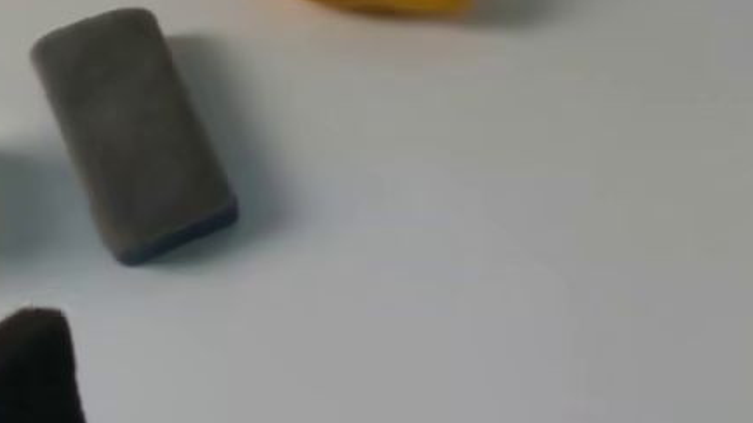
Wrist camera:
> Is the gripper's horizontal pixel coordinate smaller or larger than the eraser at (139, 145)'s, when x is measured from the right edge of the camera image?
smaller
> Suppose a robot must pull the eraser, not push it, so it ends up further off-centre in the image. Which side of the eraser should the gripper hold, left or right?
left
